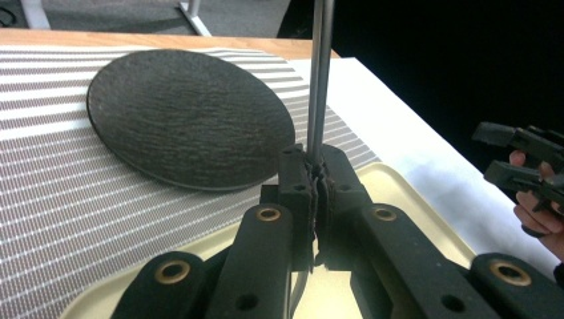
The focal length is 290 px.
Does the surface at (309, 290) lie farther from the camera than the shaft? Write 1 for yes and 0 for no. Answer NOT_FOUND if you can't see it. 1
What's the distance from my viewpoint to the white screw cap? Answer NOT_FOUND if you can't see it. NOT_FOUND
